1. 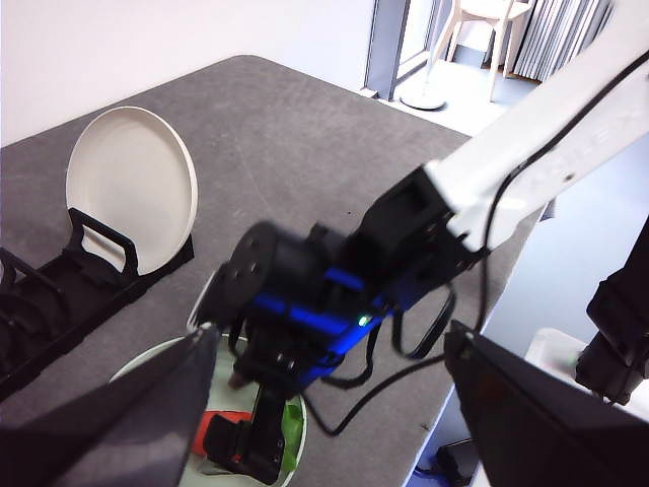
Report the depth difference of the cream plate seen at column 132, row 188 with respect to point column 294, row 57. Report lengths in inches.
-34.0
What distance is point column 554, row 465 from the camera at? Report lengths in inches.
3.2
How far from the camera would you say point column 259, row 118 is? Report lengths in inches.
36.5
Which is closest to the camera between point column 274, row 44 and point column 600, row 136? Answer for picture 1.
point column 600, row 136
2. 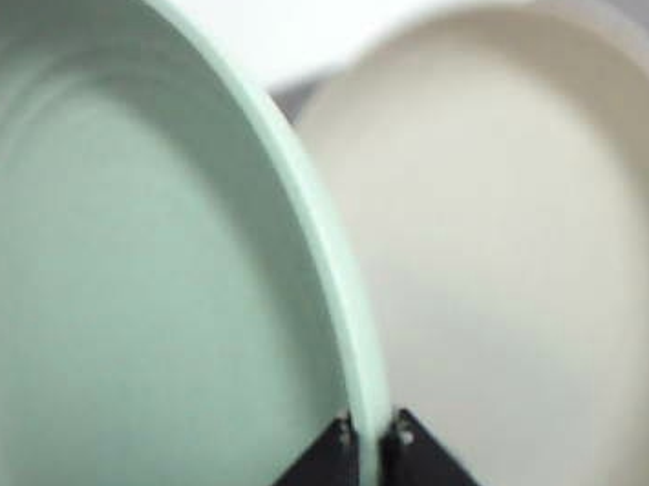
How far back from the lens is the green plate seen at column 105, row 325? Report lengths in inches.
7.8
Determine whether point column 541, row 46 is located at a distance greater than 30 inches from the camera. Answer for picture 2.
no
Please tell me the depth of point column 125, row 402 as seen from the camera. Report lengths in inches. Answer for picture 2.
7.6
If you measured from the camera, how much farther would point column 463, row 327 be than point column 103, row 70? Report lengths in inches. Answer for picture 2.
5.6
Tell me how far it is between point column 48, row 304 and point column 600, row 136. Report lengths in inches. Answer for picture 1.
21.7
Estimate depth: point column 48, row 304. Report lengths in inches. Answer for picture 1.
20.4
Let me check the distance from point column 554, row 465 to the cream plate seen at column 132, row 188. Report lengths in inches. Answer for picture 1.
23.1
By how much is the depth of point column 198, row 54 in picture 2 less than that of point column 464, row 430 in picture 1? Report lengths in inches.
44.6
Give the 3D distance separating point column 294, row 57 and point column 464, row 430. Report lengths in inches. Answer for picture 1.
47.8
